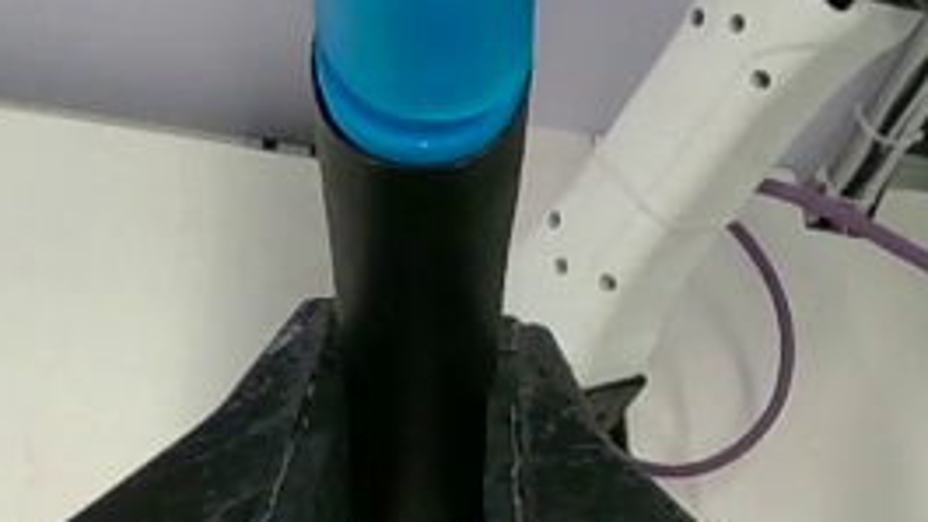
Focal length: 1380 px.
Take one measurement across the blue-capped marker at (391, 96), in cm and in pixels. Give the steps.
Real size ≈ 1.5 cm
Endpoints: (316, 96), (523, 96)
Size in pixels = 523 - 316 = 207 px
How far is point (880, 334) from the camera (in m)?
0.849
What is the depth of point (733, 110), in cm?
49.6
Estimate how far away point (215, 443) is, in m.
0.102
